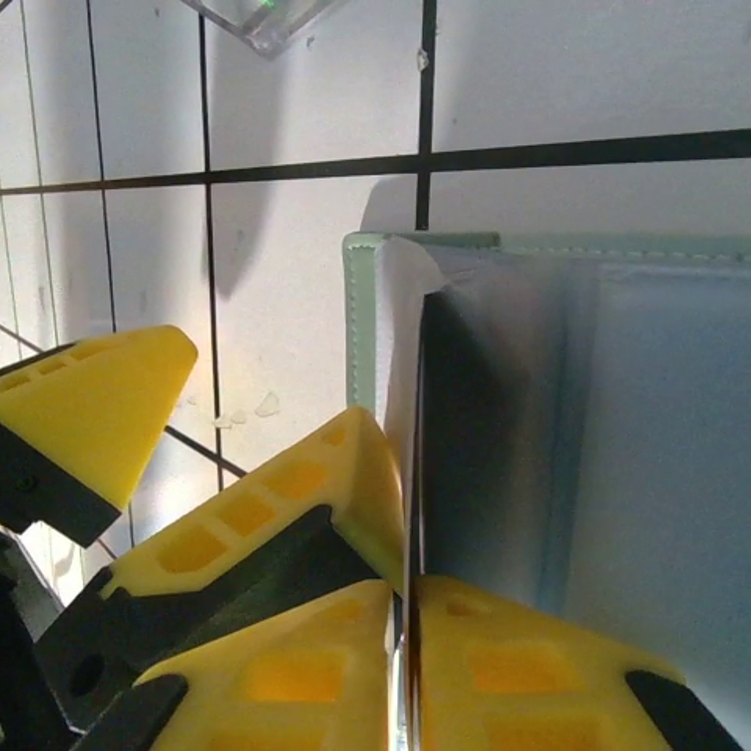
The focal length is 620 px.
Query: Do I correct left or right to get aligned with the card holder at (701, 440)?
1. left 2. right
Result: 2
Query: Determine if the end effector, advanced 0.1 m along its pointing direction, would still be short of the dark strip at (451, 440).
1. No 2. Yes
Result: 1
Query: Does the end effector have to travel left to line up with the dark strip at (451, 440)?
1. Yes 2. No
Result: 2
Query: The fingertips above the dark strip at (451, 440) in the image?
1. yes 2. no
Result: 2
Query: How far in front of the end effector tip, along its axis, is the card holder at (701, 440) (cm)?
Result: 1.3 cm
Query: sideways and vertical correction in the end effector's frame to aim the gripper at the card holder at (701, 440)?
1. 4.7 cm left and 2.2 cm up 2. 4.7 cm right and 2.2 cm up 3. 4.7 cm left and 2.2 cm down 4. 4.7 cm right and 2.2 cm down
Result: 2
